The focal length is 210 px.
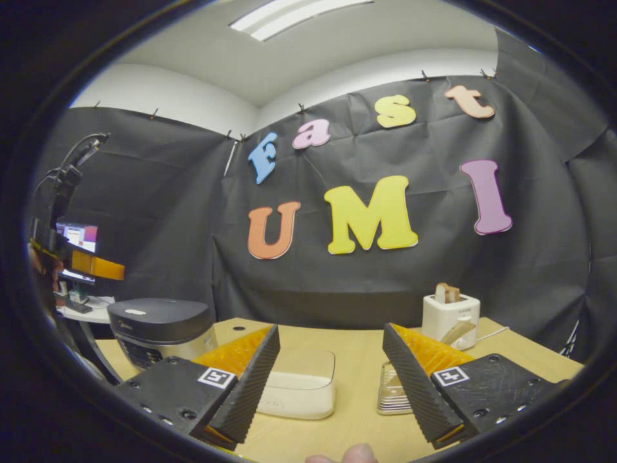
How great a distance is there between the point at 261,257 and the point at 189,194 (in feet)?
2.309

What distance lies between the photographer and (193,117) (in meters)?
1.442

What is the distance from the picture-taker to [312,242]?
0.910 m

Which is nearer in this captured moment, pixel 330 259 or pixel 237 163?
pixel 330 259

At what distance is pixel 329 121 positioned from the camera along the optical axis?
1050mm

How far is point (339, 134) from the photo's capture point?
0.978m

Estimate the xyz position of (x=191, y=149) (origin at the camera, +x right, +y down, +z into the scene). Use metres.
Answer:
(-0.841, -0.676, 1.233)

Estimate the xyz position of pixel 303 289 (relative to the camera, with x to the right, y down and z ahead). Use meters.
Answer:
(-0.026, 0.281, 0.878)

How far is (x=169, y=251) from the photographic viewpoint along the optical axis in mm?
1033

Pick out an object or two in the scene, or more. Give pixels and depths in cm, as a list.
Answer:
- rice tub [297, 386]: 33.1 cm

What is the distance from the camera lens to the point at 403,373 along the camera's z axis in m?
0.083

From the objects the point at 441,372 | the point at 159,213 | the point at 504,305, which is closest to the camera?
the point at 441,372

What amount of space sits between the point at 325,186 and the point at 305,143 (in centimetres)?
37.7

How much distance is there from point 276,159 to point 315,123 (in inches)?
13.10

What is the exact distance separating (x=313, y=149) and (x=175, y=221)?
3.034 ft

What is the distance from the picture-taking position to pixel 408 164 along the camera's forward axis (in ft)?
2.437

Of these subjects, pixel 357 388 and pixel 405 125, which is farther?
pixel 405 125

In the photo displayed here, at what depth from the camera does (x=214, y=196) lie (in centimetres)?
138.1
